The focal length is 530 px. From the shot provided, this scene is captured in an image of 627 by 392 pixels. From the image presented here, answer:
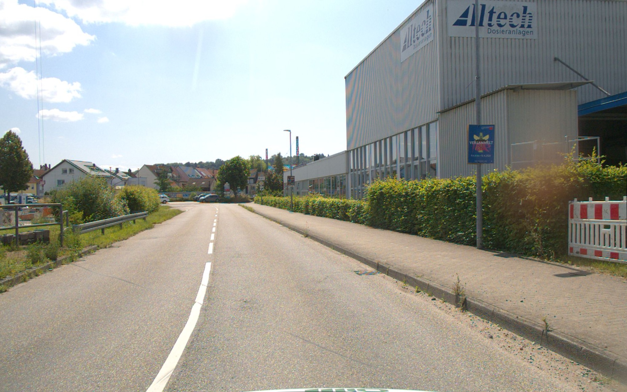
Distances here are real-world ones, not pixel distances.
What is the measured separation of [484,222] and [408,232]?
5179mm

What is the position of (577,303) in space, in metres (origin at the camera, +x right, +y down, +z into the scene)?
(3.12, 1.27, 6.37)

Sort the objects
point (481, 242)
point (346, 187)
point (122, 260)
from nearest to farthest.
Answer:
1. point (481, 242)
2. point (122, 260)
3. point (346, 187)

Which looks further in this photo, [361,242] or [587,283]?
[361,242]

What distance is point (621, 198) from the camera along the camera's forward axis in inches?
386

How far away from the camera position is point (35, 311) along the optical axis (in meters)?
7.49

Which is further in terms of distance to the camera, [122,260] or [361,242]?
[361,242]

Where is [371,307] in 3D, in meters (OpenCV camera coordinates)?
(0.74, 1.53, 7.39)

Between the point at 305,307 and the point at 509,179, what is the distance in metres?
6.55

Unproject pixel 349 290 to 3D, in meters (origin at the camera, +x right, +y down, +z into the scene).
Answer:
(0.51, 1.55, 8.78)

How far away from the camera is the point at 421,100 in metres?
23.8

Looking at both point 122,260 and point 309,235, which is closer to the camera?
point 122,260

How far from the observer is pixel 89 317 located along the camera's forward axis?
22.7ft

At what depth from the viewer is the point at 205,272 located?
34.4 feet

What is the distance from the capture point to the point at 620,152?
1645 inches

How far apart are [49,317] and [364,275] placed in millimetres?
5566

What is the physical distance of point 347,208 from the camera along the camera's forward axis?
86.5 feet

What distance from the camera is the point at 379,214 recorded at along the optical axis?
20789 millimetres

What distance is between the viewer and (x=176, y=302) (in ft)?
25.0

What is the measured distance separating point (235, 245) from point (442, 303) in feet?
32.6

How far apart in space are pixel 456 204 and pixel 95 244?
1118 centimetres

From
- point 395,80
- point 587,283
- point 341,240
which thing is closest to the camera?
point 587,283

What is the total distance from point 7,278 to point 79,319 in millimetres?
3911
